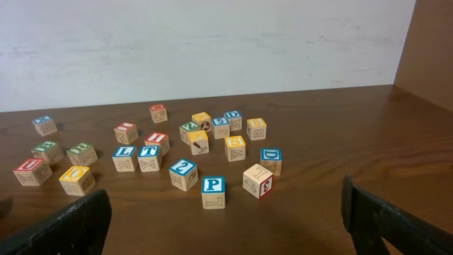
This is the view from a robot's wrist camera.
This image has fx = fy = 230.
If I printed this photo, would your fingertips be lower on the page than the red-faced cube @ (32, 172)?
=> yes
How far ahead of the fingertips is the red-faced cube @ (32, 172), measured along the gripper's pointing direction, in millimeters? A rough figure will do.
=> 205
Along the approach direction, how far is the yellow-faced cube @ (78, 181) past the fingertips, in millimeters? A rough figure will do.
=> 180
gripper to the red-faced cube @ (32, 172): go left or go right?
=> left
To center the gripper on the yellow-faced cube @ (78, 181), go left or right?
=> left
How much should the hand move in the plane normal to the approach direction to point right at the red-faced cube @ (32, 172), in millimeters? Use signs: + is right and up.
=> [-286, -131]
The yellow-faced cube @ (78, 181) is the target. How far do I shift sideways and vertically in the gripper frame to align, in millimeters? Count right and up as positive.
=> [-202, -128]
